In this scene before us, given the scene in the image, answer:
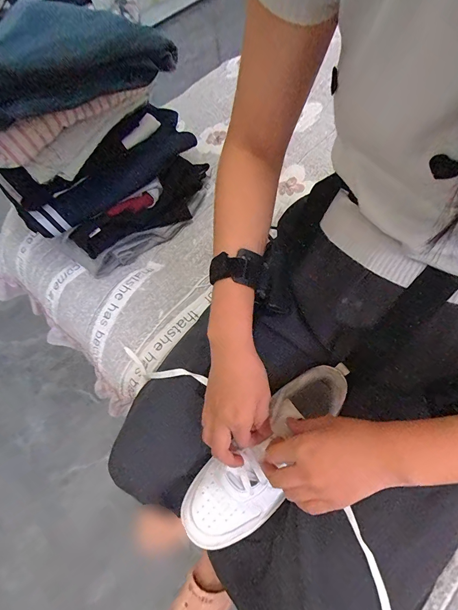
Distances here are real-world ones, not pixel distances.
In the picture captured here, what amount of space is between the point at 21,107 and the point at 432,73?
0.432m

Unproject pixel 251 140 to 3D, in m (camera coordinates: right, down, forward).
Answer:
(0.023, -0.161, 0.316)

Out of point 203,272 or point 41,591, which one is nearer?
point 203,272

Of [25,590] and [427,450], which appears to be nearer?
[427,450]

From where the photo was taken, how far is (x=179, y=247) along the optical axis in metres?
0.587

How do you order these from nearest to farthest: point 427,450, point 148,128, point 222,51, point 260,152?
point 427,450, point 260,152, point 148,128, point 222,51

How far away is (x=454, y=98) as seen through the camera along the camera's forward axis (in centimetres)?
16.9

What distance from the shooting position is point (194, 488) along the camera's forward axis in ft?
1.248

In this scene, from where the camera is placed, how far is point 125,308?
53.7cm

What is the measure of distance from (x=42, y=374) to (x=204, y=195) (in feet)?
2.324

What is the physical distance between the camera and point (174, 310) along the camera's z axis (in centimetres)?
52.3

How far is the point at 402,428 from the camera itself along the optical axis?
0.268 meters

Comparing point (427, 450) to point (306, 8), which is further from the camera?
point (427, 450)

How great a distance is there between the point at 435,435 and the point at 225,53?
8.802ft

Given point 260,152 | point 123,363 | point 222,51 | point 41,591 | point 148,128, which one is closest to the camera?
point 260,152

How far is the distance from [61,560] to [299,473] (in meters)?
0.769

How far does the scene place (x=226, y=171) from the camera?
33.2cm

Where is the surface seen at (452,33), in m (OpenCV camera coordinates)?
(0.105, -0.128, 0.151)

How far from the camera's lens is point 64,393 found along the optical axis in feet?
3.025

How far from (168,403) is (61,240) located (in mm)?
344

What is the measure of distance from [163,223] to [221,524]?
0.472 metres

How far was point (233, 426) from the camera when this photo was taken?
313 millimetres

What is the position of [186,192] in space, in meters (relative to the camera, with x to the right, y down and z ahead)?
(-0.082, -0.213, 0.613)
